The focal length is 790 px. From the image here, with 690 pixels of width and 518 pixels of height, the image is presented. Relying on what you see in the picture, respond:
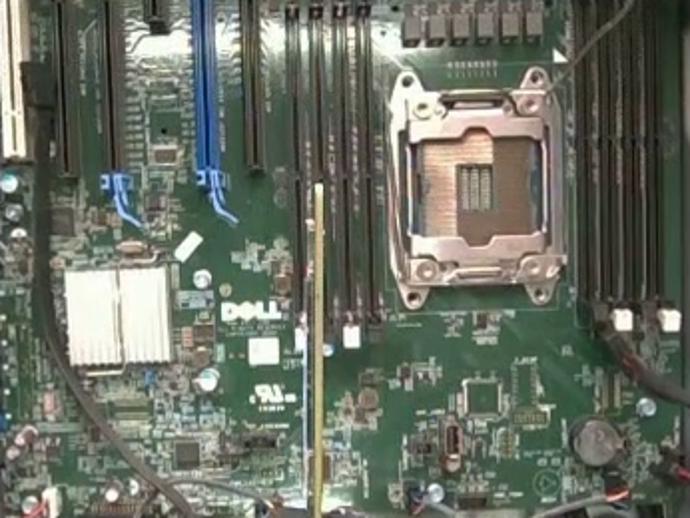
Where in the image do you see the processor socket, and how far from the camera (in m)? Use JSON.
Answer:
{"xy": [479, 194], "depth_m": 0.353}

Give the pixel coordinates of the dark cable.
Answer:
[88, 407]

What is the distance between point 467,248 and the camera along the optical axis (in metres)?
0.350

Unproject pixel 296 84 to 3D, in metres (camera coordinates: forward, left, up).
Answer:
(0.348, 0.022, 0.076)

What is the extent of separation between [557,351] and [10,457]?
24.7 cm

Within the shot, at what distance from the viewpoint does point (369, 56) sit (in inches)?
13.75

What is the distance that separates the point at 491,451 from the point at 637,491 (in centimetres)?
6.9

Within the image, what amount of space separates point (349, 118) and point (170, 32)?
87 mm

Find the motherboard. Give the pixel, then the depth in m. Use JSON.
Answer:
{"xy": [218, 375], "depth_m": 0.346}

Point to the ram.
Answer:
(318, 357)

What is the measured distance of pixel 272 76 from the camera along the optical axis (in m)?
0.348

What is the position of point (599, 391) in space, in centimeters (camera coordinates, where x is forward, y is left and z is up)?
(36.0, -11.3, -6.0)

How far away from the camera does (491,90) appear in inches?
13.89

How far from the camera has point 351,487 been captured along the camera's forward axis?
1.154 feet

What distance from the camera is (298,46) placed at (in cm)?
34.7

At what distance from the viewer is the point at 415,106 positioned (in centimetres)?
35.0

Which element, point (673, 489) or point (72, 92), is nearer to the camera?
point (72, 92)

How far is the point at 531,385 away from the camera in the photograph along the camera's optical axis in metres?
0.358

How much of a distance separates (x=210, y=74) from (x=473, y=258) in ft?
0.459
